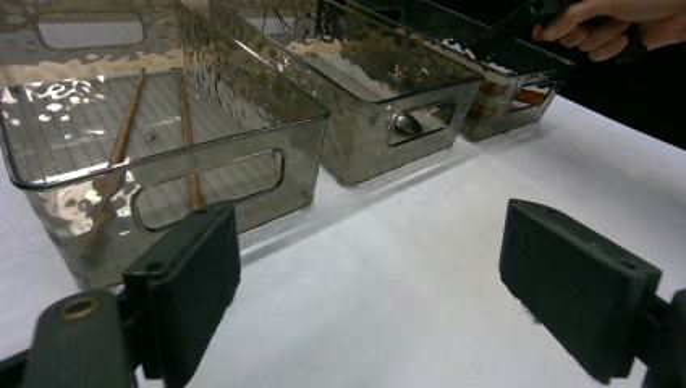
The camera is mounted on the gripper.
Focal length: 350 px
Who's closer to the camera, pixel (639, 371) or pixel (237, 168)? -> Pixel (639, 371).
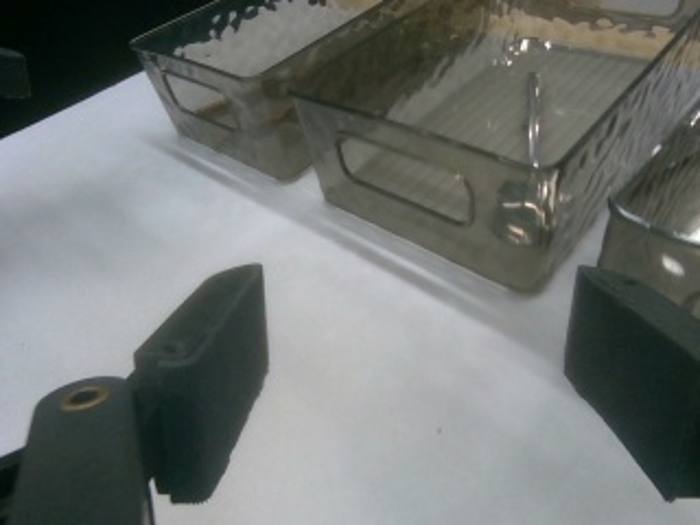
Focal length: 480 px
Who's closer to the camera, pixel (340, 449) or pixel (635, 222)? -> Pixel (635, 222).
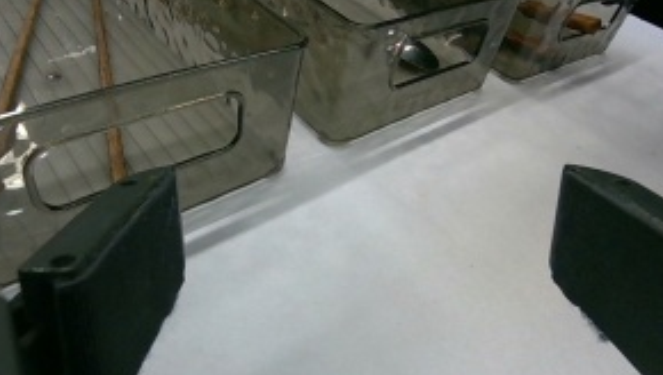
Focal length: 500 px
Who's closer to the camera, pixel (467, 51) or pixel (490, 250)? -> Pixel (490, 250).
